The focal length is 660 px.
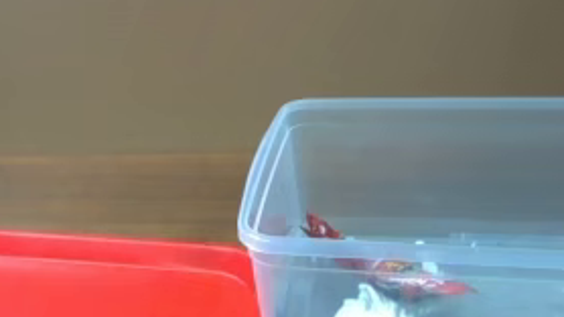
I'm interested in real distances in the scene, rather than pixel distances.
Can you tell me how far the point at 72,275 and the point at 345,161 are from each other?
205 millimetres

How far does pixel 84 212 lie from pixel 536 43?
40.4 centimetres

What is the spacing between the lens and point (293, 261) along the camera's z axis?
0.292 meters

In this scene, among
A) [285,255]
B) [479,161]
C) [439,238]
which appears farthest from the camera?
[439,238]

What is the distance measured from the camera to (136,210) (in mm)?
531

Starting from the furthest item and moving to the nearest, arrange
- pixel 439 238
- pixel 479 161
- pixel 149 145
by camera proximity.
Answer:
pixel 149 145, pixel 439 238, pixel 479 161

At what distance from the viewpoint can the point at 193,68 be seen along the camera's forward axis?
23.75 inches

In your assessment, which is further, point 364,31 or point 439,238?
point 364,31

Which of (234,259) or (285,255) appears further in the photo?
(234,259)

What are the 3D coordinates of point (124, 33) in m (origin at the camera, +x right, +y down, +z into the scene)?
(-0.144, -0.114, 0.594)

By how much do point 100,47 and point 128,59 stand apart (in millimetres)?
29

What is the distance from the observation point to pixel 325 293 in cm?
30.0

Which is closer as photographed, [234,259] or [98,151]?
[234,259]

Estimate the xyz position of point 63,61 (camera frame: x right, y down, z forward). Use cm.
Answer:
(-20.7, -9.1, 61.0)

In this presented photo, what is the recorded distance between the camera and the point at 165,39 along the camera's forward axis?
59.4cm

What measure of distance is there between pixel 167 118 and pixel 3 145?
7.03 inches

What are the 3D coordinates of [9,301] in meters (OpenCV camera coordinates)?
(-0.182, 0.095, 0.424)

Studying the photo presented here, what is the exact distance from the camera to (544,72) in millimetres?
583

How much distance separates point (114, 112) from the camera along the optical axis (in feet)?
2.059

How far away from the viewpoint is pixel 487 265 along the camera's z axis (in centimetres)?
27.6

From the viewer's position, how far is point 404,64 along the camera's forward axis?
0.588 meters

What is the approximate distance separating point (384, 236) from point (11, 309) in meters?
0.259

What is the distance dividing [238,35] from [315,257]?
0.341 m
